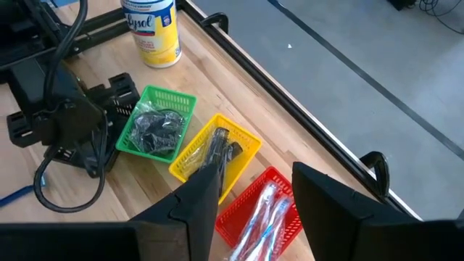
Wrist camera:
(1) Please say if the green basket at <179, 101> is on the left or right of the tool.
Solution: left
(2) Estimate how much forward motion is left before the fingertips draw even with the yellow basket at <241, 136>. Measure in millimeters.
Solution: 356
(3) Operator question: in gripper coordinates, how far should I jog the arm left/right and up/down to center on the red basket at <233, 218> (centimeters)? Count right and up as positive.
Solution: [-1.7, -25.3]
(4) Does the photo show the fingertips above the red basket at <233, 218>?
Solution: yes
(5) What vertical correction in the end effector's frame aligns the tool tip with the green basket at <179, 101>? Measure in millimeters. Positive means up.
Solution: -65
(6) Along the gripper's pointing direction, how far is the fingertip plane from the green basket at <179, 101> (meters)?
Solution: 0.406
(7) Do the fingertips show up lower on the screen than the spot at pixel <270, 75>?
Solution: yes
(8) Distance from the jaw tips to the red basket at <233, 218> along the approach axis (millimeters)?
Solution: 259
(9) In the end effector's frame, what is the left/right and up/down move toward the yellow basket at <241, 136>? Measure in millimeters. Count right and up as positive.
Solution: [-1, -126]
